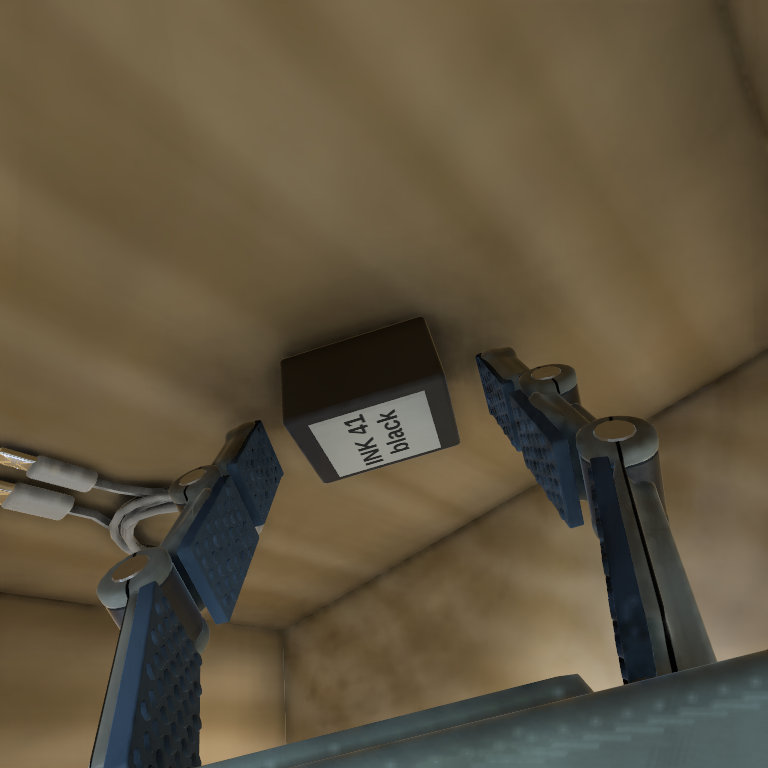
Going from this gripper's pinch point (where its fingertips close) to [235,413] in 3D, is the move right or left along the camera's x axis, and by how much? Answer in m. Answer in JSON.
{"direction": "left", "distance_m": 0.058}

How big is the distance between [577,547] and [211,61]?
25.3cm

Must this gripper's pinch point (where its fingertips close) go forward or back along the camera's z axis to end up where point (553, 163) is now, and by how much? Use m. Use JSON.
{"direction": "back", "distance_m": 0.022}

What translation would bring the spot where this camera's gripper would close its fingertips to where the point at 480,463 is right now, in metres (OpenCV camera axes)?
(0.053, 0.024, 0.091)

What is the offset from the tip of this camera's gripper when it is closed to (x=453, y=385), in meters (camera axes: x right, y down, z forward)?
(0.032, -0.017, 0.043)

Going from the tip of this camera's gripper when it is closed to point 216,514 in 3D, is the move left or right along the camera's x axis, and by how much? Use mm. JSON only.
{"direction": "left", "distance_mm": 42}

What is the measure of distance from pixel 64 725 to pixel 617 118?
1.187 feet

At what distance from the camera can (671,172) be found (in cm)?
15.7

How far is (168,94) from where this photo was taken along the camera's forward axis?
118mm

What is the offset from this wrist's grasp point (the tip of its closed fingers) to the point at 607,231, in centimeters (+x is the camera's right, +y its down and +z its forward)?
(7.8, -7.0, -0.1)

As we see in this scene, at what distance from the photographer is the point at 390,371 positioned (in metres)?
0.17

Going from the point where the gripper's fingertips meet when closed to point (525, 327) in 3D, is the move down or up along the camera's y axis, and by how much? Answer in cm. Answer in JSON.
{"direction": "up", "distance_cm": 4.0}

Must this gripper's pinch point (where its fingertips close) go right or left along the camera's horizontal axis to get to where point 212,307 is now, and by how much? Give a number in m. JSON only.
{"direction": "left", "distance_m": 0.054}

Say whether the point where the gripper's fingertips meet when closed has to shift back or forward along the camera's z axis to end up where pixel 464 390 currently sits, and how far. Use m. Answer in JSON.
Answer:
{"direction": "forward", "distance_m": 0.046}

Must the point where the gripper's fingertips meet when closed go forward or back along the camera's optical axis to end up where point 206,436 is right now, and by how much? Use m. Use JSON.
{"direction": "forward", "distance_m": 0.039}

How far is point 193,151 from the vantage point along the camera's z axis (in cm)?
12.8

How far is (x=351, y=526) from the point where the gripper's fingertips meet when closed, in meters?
0.13

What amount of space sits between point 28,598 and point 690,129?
0.37 metres

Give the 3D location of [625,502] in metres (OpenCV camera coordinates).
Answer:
(0.042, 0.021, 0.086)

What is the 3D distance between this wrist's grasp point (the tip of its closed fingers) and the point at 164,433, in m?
0.09
